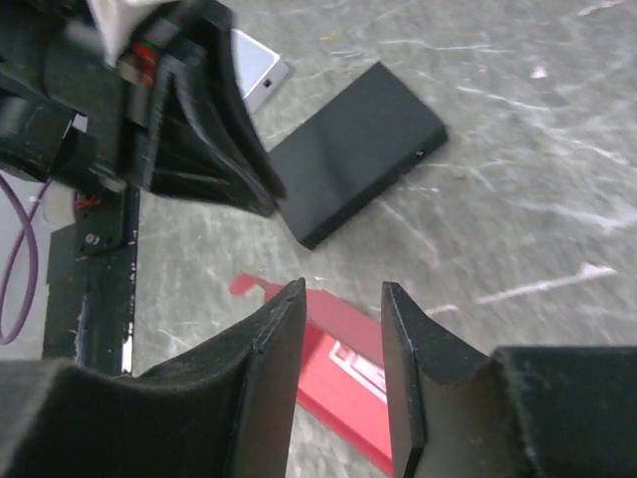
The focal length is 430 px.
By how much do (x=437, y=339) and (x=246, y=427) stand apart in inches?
1.66

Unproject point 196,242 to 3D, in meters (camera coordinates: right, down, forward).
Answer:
(-0.123, 0.003, 0.455)

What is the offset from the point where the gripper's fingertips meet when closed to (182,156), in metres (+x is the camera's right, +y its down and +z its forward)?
(-0.090, -0.067, 0.117)

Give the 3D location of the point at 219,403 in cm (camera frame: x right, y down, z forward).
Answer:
(-1.3, 2.2, 5.8)

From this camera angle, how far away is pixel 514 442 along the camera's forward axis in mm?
30

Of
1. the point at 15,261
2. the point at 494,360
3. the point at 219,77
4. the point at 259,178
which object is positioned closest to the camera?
the point at 494,360

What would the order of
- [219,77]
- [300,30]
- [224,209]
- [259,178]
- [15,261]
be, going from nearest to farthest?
1. [219,77]
2. [259,178]
3. [224,209]
4. [300,30]
5. [15,261]

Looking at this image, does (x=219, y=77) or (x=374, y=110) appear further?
(x=374, y=110)

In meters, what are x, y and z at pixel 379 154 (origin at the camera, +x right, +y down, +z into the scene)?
(0.053, -0.072, 0.367)

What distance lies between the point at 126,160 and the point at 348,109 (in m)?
0.208

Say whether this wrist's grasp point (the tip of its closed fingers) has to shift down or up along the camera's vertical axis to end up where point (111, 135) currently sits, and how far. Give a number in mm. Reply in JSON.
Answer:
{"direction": "up", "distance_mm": 71}

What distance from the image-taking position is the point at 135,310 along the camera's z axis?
461 millimetres

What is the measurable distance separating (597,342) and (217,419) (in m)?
0.305

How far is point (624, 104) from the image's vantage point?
12.47 inches

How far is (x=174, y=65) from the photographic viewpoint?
19.9 cm

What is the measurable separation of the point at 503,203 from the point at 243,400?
12.39 inches

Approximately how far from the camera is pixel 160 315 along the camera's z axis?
0.445m

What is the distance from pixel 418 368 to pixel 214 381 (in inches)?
1.28

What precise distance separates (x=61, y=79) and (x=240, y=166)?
0.312 feet

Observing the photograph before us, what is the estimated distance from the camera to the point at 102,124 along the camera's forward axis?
230 millimetres

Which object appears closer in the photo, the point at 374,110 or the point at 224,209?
the point at 374,110

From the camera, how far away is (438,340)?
3.47 inches

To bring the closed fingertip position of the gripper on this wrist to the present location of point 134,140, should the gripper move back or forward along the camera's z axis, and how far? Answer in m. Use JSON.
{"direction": "forward", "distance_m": 0.095}

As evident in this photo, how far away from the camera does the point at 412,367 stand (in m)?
0.074

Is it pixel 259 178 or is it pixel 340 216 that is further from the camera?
pixel 340 216

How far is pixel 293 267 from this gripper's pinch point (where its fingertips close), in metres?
0.251

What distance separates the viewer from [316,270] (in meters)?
0.388
